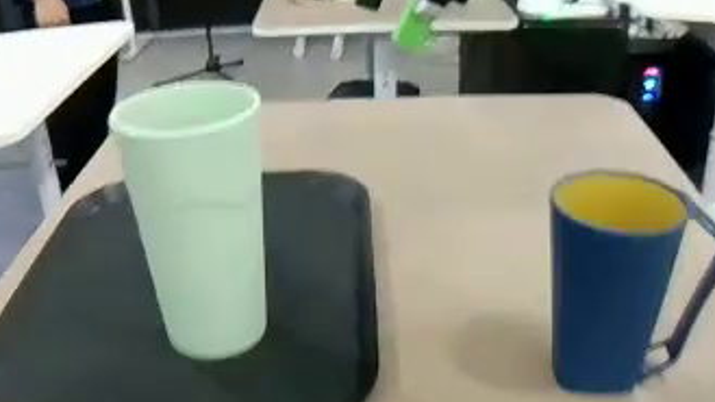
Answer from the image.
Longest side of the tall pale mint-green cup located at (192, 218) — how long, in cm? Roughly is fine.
17 cm

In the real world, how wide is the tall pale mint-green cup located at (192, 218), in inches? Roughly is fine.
3 in

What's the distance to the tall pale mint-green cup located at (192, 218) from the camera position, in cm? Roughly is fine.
44 cm

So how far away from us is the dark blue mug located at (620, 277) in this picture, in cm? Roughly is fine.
39 cm

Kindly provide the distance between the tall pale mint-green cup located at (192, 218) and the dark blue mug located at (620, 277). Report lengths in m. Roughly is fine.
0.24 m

